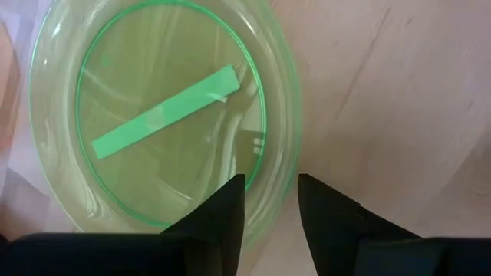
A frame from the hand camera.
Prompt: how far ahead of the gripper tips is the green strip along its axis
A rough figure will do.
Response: about 4 cm

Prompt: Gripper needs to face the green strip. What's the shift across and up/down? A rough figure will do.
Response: left: 6 cm, then up: 2 cm

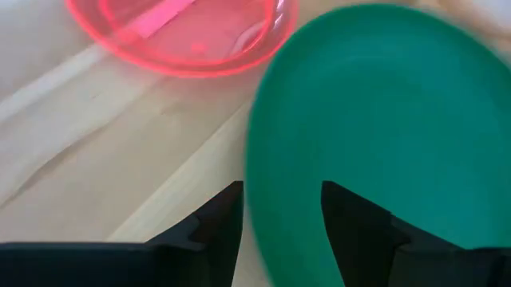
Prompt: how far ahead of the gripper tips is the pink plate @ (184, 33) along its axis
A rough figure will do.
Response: about 10 cm

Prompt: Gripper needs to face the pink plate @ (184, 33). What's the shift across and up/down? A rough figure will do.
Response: left: 6 cm, then up: 7 cm

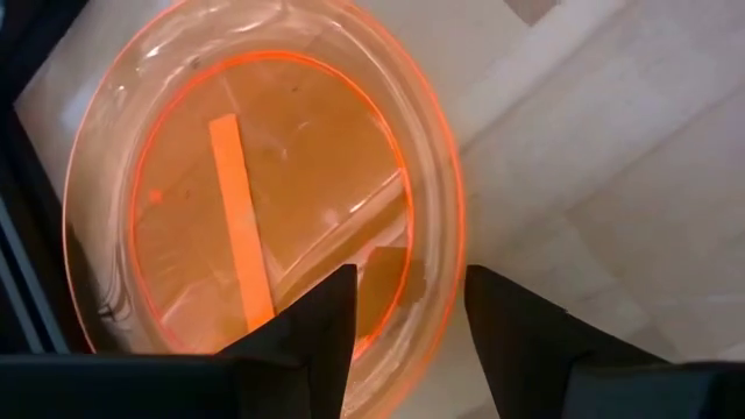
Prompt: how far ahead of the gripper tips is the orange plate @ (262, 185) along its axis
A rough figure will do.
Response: about 4 cm

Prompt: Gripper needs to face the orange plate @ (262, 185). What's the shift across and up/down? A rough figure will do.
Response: left: 5 cm, then up: 2 cm

